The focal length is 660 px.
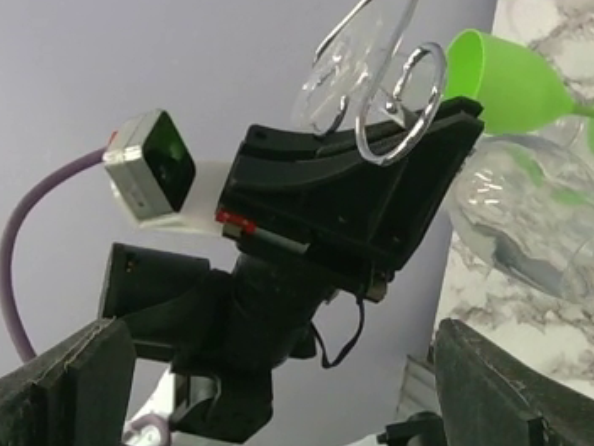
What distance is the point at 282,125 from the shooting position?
848mm

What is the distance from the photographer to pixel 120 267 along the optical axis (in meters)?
0.374

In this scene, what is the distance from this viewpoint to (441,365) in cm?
13.9

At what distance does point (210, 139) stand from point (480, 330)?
0.399 metres

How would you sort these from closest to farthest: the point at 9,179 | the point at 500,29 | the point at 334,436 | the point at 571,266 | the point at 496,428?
the point at 496,428 < the point at 571,266 < the point at 9,179 < the point at 500,29 < the point at 334,436

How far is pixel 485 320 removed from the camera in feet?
2.478

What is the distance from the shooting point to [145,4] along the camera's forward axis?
31.46 inches

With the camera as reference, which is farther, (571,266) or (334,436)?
(334,436)

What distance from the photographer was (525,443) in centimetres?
8.3

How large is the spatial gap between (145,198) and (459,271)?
0.579m

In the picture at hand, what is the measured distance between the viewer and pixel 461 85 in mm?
571

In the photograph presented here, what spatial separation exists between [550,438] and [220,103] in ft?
2.558

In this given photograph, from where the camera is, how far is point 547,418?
8.5cm

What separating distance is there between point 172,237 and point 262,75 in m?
0.232

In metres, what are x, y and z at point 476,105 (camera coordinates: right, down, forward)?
(0.084, -0.055, 0.310)

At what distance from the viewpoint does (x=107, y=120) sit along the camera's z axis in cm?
79.6

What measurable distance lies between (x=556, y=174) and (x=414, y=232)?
7.9 centimetres

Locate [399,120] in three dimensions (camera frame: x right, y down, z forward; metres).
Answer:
(0.048, -0.048, 0.312)

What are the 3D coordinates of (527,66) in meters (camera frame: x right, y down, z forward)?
(0.188, -0.127, 0.541)

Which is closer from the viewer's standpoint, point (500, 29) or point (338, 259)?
point (338, 259)

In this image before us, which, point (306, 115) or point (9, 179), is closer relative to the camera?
point (306, 115)

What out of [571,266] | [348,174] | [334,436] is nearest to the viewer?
[348,174]

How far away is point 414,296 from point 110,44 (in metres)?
0.507
